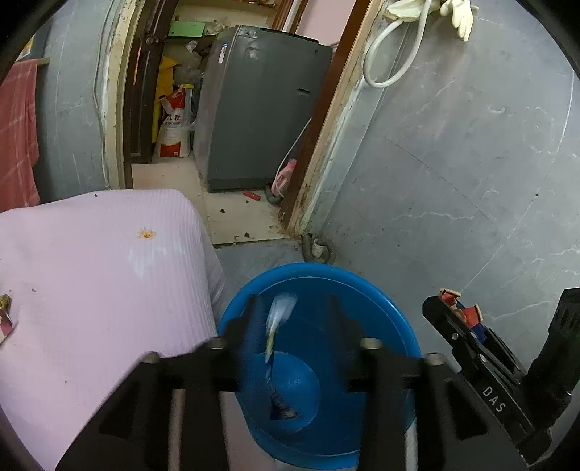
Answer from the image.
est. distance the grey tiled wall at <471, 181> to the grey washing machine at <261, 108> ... 0.871 m
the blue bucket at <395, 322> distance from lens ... 0.291 m
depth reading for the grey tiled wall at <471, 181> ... 0.412 m
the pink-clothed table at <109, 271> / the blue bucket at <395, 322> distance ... 0.348 m
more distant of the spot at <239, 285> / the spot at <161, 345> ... The spot at <239, 285>
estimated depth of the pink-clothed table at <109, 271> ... 0.121 m
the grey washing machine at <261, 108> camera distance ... 0.863 m
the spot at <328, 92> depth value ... 0.647 m
